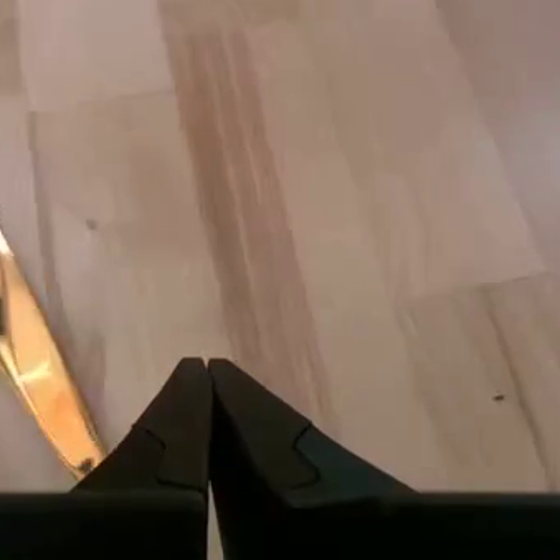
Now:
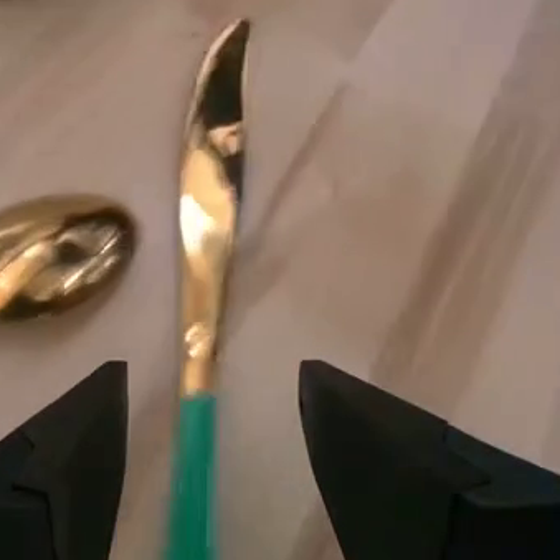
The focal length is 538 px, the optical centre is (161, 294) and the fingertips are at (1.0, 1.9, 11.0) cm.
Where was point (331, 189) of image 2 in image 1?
[92, 231]
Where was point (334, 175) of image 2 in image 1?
[86, 216]
